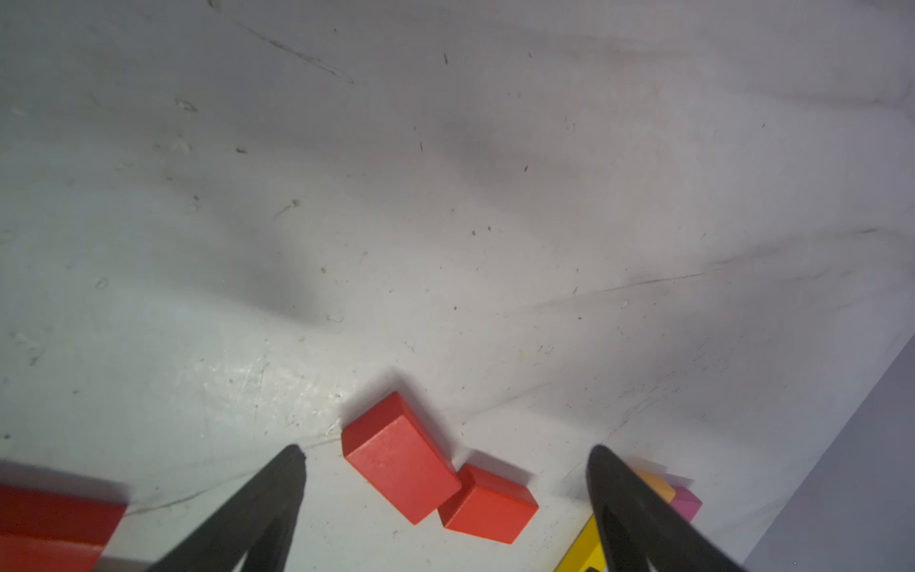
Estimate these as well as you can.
In the photo, does the red block @ (491, 511) appear to the left of the hand?
No
pointing at the pink block @ (684, 501): required horizontal and vertical move
Tell me briefly.
The offset is 201 mm right and 194 mm down.
Please estimate how far the pink block @ (684, 501) lies ahead of the gripper tips along its pointing axis. Tell me briefly.
The pink block @ (684, 501): 104 mm.
depth from camera for the red block @ (491, 511)
Tell me briefly.
Approximately 178 mm.
In the gripper frame, what's the up/down move from the current aim to the red block @ (491, 511)? Tell me briefly.
It's 99 mm down.
